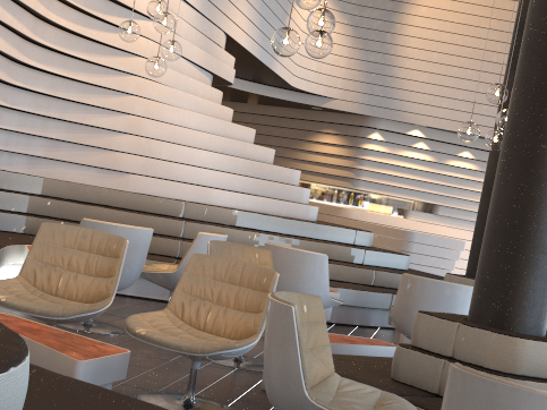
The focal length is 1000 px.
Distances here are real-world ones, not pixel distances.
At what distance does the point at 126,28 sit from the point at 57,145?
5.97 ft

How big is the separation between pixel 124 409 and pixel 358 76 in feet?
48.9

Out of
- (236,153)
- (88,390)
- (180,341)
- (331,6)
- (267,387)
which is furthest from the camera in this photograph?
(331,6)

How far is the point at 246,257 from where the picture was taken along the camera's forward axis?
6.93 metres

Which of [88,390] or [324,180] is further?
[324,180]

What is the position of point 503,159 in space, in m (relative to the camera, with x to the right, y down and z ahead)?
(1.11, -0.22, 4.94)

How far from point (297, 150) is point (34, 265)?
1318 cm

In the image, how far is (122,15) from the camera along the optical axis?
28.9 ft

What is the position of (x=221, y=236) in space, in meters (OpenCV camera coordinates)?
(-0.40, 0.24, 7.66)

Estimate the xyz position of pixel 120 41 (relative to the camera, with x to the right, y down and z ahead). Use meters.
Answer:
(-1.37, -1.46, 8.89)

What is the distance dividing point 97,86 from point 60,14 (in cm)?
124

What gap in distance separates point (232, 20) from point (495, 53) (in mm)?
6691

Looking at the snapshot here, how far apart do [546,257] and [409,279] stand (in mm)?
2367

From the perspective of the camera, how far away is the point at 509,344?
462cm

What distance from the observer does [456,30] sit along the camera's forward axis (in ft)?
56.1

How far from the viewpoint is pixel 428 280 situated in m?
7.05

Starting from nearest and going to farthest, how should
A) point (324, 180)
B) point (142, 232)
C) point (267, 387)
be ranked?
point (267, 387)
point (142, 232)
point (324, 180)

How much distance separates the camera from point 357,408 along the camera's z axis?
4.08 m

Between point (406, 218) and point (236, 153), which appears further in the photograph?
point (406, 218)

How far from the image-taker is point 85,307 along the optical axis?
5.04 meters

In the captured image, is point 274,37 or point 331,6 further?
point 331,6

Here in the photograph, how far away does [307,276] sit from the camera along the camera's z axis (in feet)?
25.2

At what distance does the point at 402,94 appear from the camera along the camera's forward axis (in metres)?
17.1
